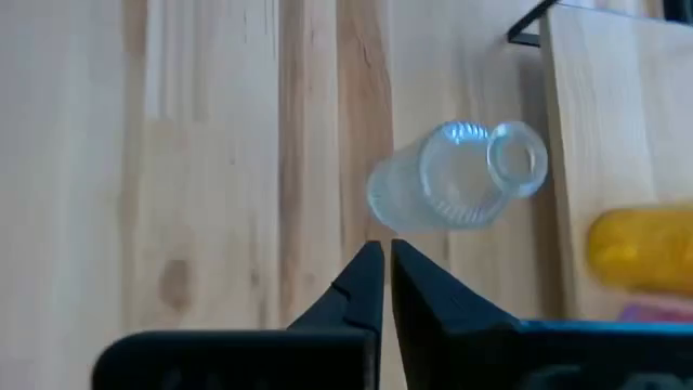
From where the picture was taken, point x=523, y=103 is about 0.314 meters away.
The actual distance between point x=616, y=298 and point x=629, y=261 is close to 0.045 meters.
The camera's distance to point x=126, y=229 comes out to 0.220 meters.
Relative to the camera, point x=458, y=359 sits at a depth of 0.051 meters.
Measured from the camera, the closer of point x=476, y=67 and point x=629, y=261 is point x=629, y=261.
